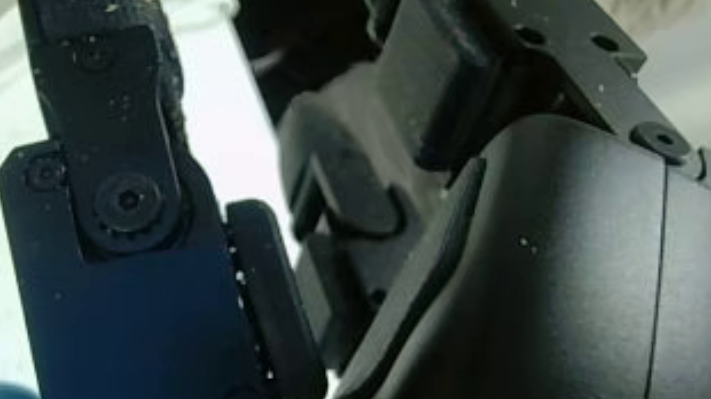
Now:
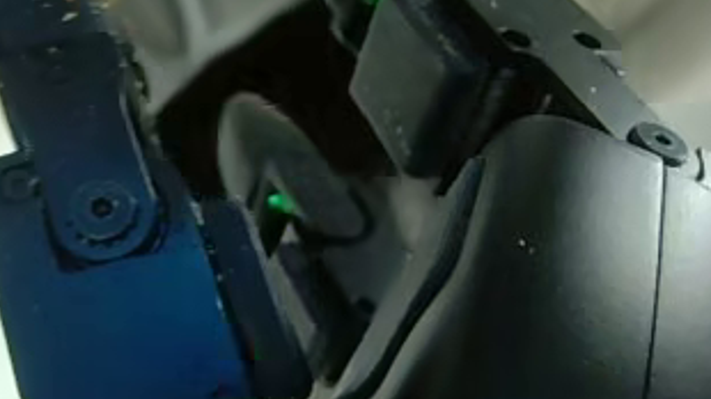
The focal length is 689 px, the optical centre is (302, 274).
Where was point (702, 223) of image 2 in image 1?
on the gripper
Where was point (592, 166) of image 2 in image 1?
on the gripper
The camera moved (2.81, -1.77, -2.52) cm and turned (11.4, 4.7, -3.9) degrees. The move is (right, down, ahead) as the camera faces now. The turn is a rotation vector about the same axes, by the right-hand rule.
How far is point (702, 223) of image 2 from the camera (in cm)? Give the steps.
In image 1: it moves with the camera, so can't triangulate
Estimated depth ≈ 7.3 cm
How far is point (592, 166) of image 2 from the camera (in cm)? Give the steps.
In image 1: it moves with the camera, so can't triangulate
Estimated depth ≈ 7.3 cm
